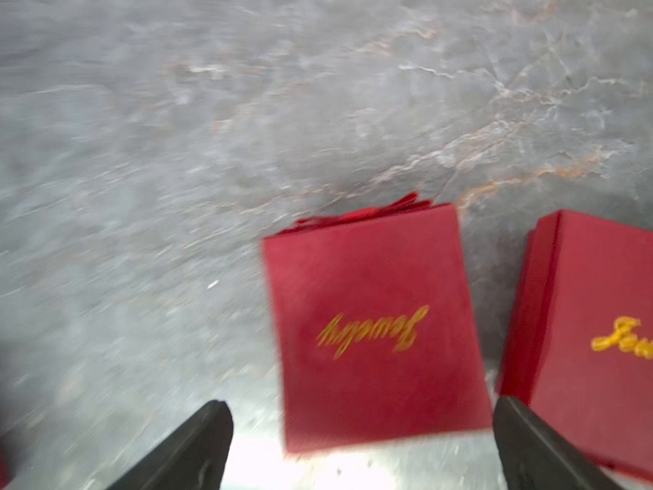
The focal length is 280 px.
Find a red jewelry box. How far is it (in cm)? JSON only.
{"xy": [652, 386], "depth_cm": 10.4}
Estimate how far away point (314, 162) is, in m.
0.16
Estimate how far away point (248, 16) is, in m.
0.17
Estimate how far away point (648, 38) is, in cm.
15.0
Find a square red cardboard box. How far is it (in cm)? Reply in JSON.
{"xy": [383, 360], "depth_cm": 11.2}
